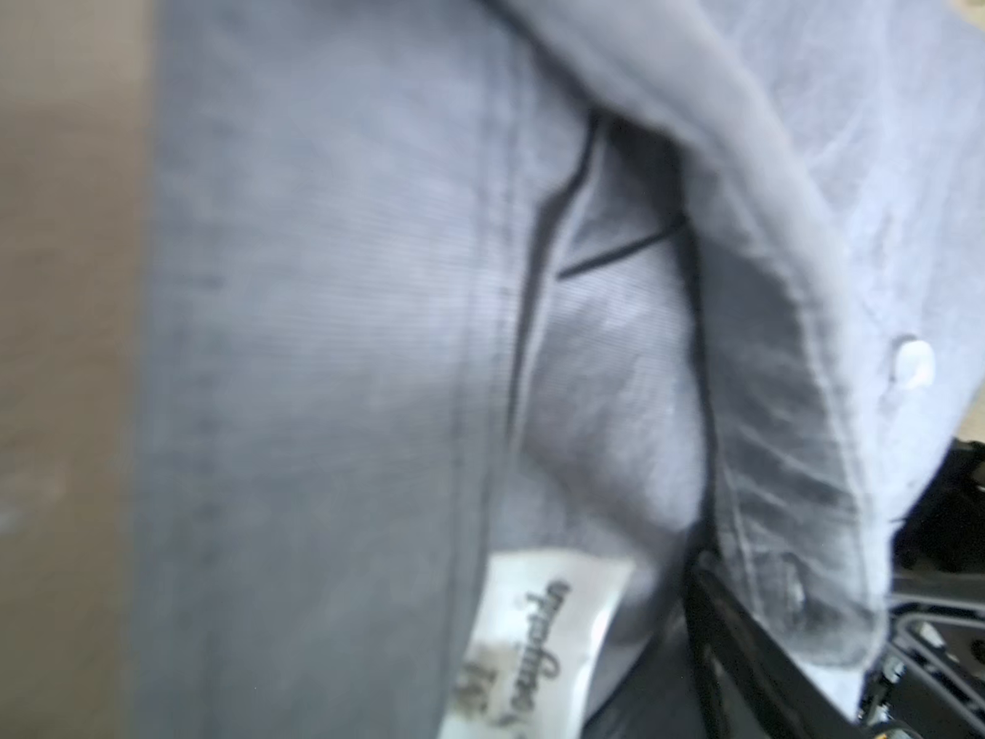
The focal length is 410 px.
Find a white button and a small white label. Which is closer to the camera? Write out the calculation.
White button: at (913, 373), depth ≈ 13.0 cm
Small white label: at (552, 591), depth ≈ 8.3 cm
Comparison: 8.3 < 13.0
Closer: small white label
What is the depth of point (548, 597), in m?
0.083
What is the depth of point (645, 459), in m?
0.089
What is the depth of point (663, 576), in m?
0.097
